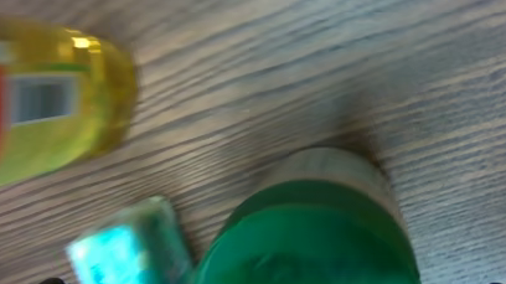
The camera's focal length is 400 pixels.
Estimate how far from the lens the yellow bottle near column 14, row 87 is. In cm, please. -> Approximately 12.7 centimeters
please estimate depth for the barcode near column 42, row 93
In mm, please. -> Approximately 138 millimeters
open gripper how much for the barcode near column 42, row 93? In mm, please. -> Approximately 15 millimeters
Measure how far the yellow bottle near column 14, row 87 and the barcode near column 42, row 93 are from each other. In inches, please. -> Approximately 0.4 inches
